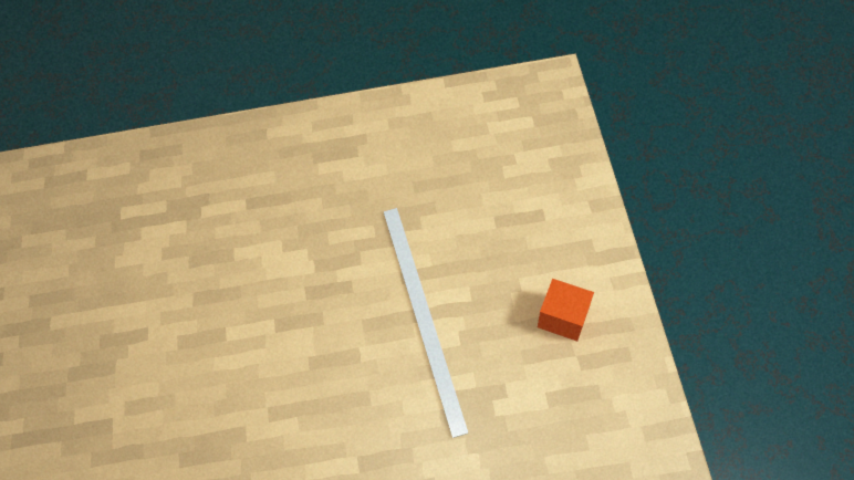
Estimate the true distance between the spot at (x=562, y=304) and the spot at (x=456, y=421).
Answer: 15 cm.
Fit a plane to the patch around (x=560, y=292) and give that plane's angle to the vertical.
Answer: 90°.
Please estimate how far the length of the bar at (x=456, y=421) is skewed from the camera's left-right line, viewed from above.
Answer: 74°.
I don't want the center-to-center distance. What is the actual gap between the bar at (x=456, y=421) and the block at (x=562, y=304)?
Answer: 10 cm.
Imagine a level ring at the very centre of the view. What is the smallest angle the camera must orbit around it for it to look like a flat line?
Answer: 61°.
